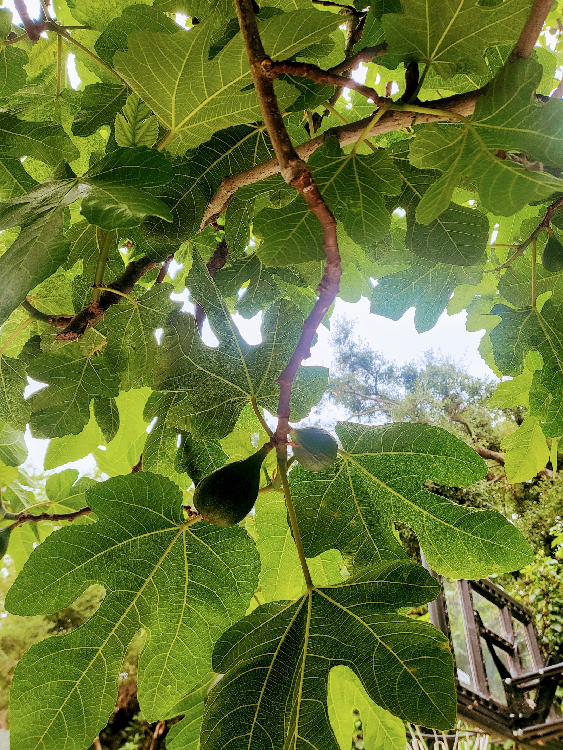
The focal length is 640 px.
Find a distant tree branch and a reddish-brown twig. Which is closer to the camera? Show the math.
Distant tree branch: pixel (107, 299), depth ≈ 69.8 cm
Reddish-brown twig: pixel (320, 76), depth ≈ 53.9 cm
Comparison: 53.9 < 69.8
Closer to the camera: reddish-brown twig
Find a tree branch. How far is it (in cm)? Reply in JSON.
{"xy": [344, 140], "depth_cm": 62.1}
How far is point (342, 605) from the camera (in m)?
0.655
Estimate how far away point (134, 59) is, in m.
0.558
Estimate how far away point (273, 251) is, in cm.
55.9
